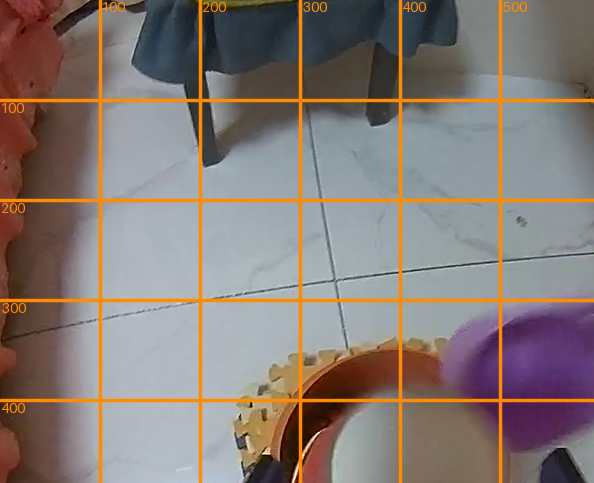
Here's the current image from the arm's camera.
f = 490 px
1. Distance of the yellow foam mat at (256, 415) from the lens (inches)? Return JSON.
{"estimate_in": 28.3}
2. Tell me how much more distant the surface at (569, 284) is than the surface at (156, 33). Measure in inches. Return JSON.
{"estimate_in": 7.9}
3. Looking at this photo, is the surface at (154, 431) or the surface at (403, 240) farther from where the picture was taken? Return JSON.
{"estimate": "surface at (403, 240)"}
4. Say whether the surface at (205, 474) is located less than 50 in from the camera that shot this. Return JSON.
{"estimate": true}
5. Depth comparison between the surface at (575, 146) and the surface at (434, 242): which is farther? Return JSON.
{"estimate": "surface at (575, 146)"}
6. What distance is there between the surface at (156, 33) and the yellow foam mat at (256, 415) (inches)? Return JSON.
{"estimate_in": 23.1}
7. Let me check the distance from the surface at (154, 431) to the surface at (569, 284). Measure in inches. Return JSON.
{"estimate_in": 31.6}
